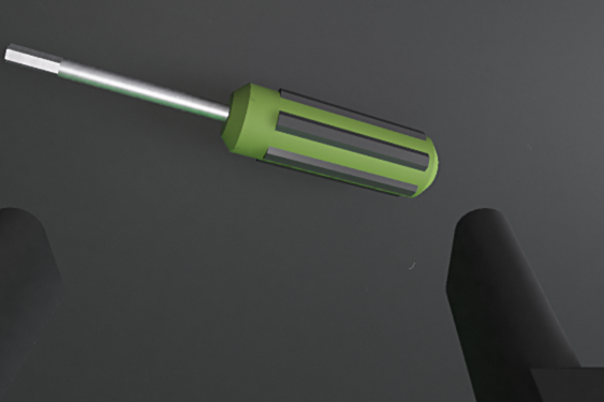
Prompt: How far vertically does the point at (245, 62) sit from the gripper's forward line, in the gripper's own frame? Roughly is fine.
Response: up 2 centimetres

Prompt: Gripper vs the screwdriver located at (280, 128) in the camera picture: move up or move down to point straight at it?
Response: up

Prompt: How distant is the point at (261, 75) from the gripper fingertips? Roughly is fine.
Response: 5 centimetres

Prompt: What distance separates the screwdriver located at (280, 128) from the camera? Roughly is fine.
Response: 11 centimetres

